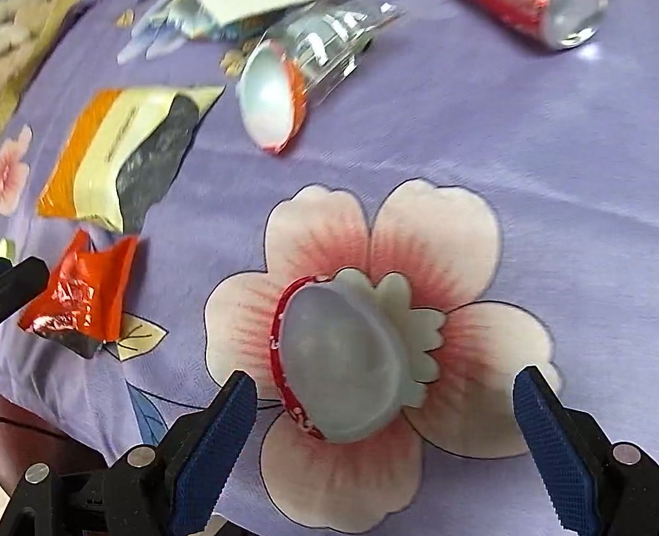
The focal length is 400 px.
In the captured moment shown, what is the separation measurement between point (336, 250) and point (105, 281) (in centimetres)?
13.0

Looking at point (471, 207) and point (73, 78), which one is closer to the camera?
point (471, 207)

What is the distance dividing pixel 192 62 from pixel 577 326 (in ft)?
1.055

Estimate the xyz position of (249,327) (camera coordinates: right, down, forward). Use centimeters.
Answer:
(-4.0, 2.9, 19.4)

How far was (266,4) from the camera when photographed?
210 mm

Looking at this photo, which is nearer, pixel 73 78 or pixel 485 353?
pixel 485 353

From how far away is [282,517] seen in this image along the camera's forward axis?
16.3 cm

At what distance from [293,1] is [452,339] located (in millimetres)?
223

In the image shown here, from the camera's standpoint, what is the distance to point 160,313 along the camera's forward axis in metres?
0.216

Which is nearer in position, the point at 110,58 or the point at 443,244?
the point at 443,244

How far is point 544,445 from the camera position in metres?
0.081

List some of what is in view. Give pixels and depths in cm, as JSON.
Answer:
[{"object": "small overturned plastic cup", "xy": [342, 365], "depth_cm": 15.8}]

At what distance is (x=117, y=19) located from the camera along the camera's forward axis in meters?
0.400

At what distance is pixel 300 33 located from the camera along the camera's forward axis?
0.625 feet

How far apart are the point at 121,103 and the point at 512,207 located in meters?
0.248

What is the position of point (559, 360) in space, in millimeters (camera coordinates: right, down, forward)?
(94, 39, 143)

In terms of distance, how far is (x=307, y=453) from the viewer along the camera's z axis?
0.169 meters

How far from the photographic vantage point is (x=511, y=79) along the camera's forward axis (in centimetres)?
18.6
